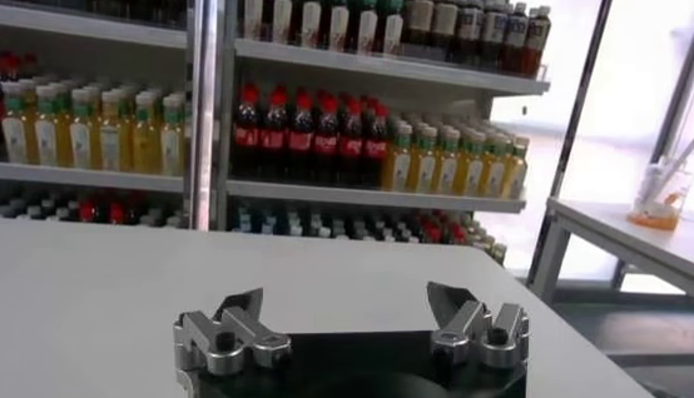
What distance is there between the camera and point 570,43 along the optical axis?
1704 millimetres

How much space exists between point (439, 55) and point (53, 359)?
1089 mm

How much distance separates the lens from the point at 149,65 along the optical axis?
1.291 meters

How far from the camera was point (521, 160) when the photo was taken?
1.238 metres

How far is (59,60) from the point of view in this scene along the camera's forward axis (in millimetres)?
1237

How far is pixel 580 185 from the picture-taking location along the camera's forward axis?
2.037m

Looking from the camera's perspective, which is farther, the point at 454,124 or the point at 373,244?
the point at 454,124

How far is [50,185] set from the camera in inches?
48.55

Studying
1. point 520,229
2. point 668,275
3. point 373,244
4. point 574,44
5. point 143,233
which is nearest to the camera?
point 143,233

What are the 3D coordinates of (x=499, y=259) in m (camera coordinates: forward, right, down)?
(1.302, 0.475, 0.190)

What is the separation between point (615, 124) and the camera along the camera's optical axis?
1.971 meters

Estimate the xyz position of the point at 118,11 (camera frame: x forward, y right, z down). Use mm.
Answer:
(987, -550, -449)

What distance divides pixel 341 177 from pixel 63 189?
85.3 centimetres

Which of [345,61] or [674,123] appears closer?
[345,61]

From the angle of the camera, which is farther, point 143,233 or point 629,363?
point 629,363

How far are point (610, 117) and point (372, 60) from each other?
1.458 metres

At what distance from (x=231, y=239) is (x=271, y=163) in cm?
57.2

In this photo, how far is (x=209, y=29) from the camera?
89.0 cm

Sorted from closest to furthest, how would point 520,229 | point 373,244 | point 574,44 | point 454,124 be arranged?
point 373,244 → point 454,124 → point 574,44 → point 520,229

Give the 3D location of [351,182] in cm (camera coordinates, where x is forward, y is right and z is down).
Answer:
(117.8, 1.2, -4.7)

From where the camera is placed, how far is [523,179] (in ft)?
4.127

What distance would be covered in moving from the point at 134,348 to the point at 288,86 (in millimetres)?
1119

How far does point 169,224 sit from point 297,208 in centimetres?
39.2
